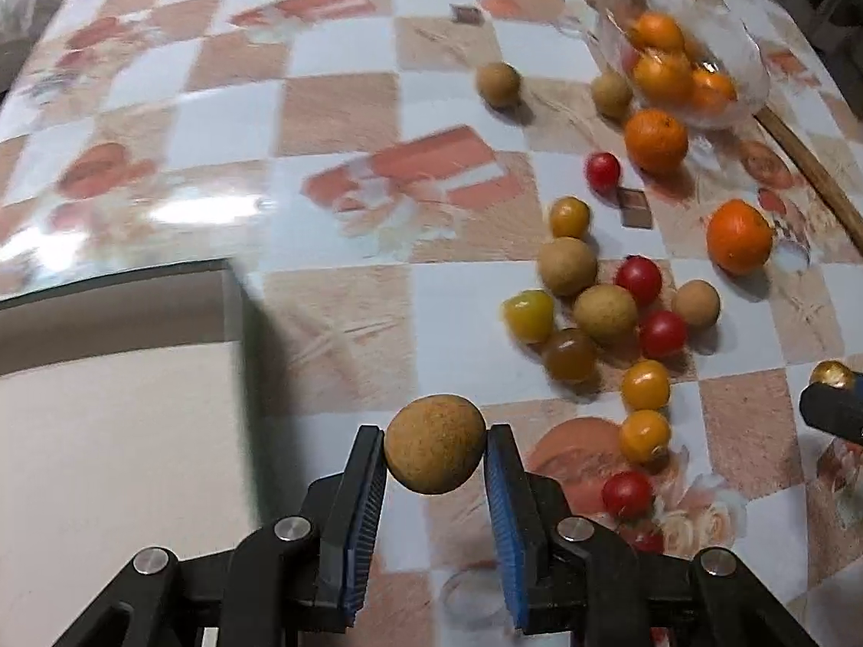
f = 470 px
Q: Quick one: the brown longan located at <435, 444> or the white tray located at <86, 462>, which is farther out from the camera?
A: white tray
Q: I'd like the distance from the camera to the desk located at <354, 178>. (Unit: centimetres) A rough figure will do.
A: 22
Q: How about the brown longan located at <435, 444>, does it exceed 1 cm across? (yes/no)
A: yes
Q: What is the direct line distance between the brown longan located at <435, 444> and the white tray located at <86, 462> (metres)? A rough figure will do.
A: 0.16
